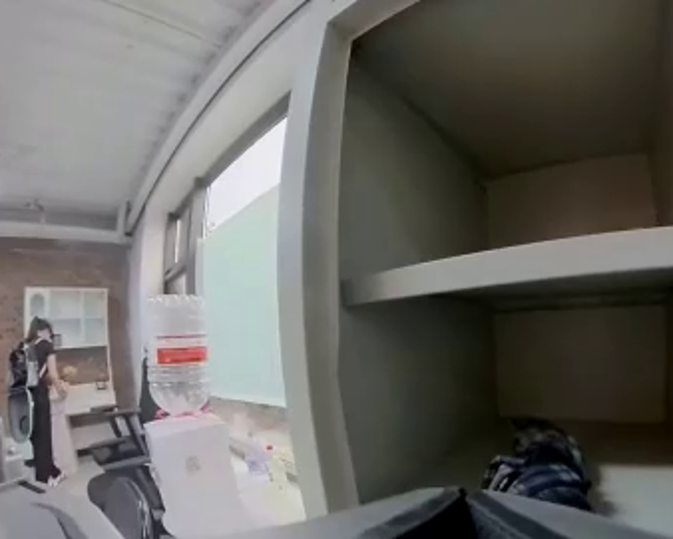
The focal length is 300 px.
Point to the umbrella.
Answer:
(540, 466)

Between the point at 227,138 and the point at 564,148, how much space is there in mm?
2518

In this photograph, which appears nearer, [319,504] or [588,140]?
[319,504]

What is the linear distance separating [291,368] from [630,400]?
0.484m

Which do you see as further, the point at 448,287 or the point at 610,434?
the point at 610,434

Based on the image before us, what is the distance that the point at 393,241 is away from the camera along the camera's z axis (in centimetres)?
30.3

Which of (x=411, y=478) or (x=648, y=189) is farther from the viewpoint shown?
(x=648, y=189)

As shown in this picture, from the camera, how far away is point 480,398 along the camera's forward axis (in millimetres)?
393

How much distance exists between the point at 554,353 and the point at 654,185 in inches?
12.71

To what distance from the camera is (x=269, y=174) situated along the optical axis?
6.711 feet

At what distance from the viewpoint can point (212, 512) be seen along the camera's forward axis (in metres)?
1.087

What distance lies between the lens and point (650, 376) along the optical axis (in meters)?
0.259

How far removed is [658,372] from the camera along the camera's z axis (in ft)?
0.824

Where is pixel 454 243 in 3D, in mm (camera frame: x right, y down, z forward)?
(159, -41, 401)

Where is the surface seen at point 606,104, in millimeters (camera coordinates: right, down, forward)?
(296, -230, 262)

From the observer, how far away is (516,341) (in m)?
0.437

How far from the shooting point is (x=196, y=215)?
293.0 centimetres

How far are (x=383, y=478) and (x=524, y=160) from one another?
0.510 meters
